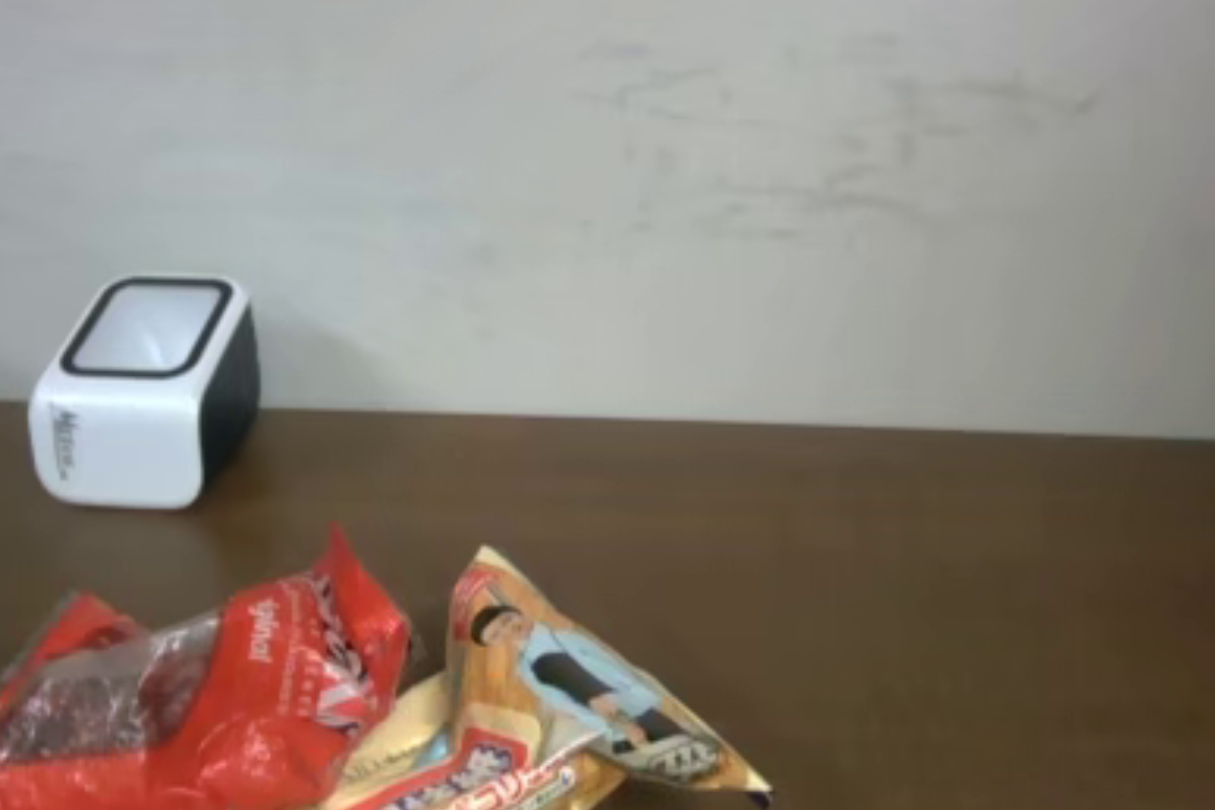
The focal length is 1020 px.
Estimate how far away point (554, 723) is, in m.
0.279
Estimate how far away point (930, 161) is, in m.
0.537
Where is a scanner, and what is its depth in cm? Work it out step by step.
Position in the image: (145, 390)
Opposite edges: (36, 392), (259, 392)
Span in the image = 259 - 36 = 223 px
Actual span ~ 11.6 cm
Distance from the camera = focal length * actual span / span in the image = 1020 * 11.6 / 223 = 53.1 cm
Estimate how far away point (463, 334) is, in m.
0.606
